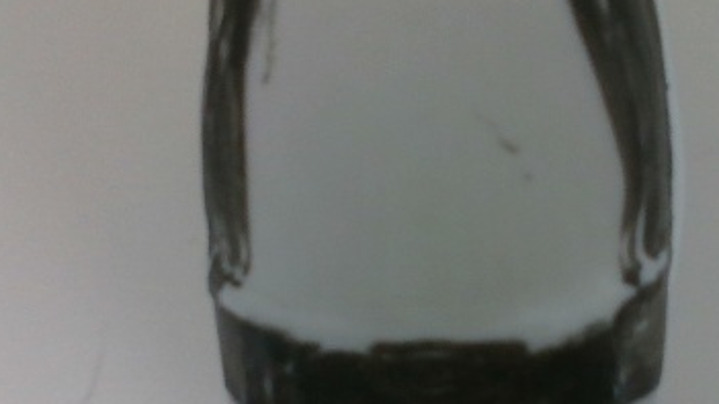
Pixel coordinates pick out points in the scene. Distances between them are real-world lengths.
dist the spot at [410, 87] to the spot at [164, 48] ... 69 millimetres
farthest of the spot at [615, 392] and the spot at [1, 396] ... the spot at [1, 396]
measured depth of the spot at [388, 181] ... 81 millimetres
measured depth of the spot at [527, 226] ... 82 millimetres
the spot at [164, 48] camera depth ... 141 millimetres
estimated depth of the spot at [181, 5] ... 138 millimetres
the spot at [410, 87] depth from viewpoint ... 82 millimetres
